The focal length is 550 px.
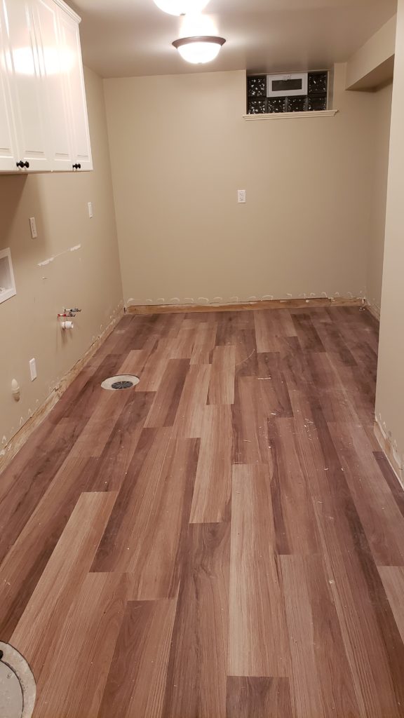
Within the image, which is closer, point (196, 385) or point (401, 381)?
point (401, 381)

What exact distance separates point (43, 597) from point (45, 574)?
123mm

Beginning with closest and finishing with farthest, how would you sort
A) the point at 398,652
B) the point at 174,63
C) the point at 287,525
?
the point at 398,652 → the point at 287,525 → the point at 174,63

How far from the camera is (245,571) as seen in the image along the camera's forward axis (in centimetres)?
207

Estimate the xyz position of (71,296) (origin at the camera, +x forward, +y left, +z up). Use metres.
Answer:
(4.13, 0.97, 0.47)

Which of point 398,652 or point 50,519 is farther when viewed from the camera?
point 50,519

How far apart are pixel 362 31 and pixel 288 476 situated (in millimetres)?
3121

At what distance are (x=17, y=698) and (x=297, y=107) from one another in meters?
5.12

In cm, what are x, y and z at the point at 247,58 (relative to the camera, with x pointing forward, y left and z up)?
(452, -37, 246)

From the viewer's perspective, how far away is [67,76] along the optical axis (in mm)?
3004

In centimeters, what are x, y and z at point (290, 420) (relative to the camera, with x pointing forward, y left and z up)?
(325, -52, -36)

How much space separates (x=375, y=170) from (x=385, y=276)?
9.36 ft

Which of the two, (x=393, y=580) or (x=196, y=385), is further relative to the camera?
(x=196, y=385)

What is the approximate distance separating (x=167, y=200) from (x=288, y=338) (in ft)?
6.23

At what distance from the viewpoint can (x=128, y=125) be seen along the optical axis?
17.2 ft

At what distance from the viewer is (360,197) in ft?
17.6

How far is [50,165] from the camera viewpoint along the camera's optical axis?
2746 millimetres

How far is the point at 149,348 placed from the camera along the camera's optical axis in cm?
468

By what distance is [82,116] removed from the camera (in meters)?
3.30

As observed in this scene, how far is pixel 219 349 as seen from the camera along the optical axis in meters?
4.57

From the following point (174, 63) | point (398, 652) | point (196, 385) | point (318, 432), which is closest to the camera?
point (398, 652)

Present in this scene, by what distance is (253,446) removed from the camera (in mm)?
2988

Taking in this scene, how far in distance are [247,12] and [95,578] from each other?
3135mm
